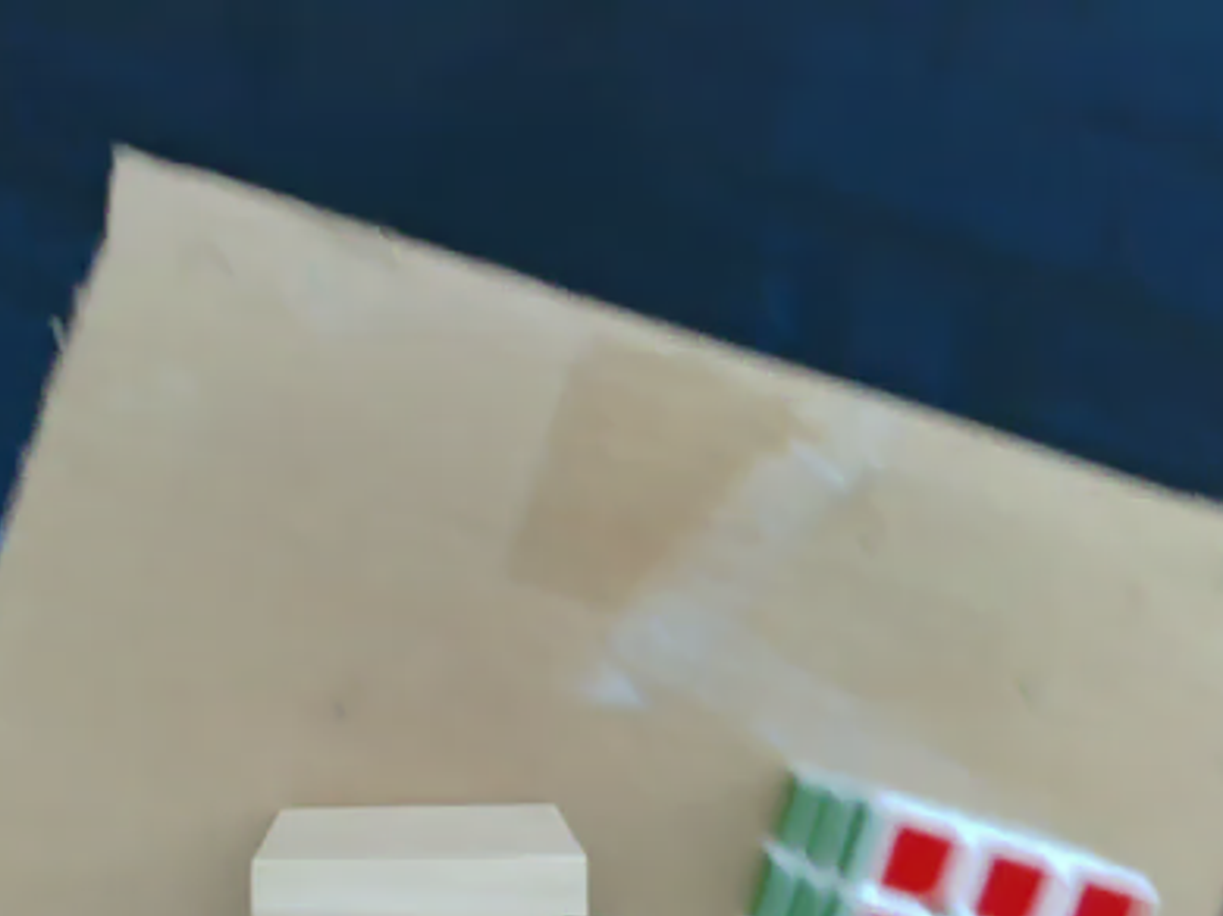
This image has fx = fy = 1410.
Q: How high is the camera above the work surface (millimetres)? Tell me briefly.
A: The camera is at 318 mm.
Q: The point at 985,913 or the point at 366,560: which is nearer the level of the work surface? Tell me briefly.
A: The point at 366,560 is lower.
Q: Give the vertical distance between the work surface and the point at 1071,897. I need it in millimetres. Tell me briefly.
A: Its height is 62 mm.
